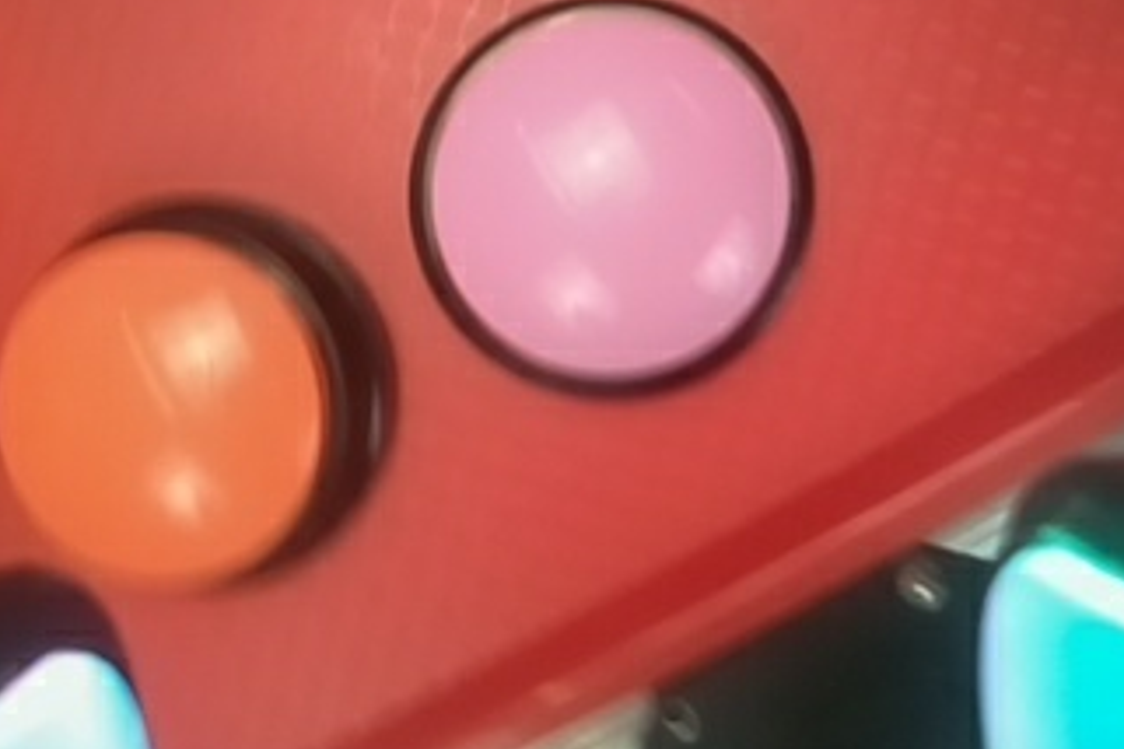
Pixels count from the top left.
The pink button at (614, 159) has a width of 7.8cm.
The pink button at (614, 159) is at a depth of 23.2cm.
